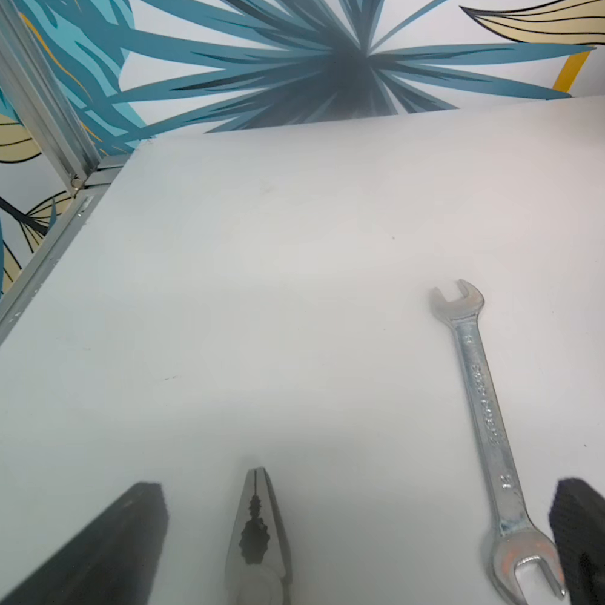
To bring the fingertips to the steel wrench located at 520,546, the gripper must move 64 mm right, 74 mm down and 32 mm forward.
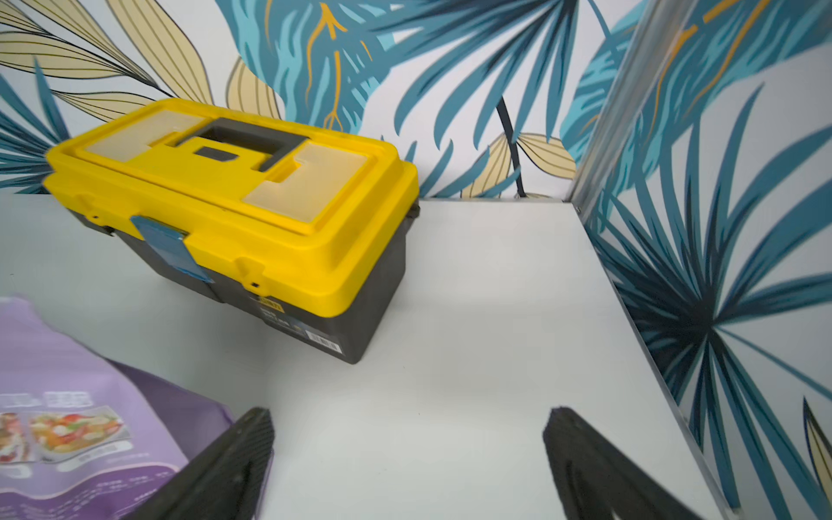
To bring the fingertips to the lilac pouch located at 91,452, the gripper must move 173 mm left, 72 mm down and 33 mm forward.
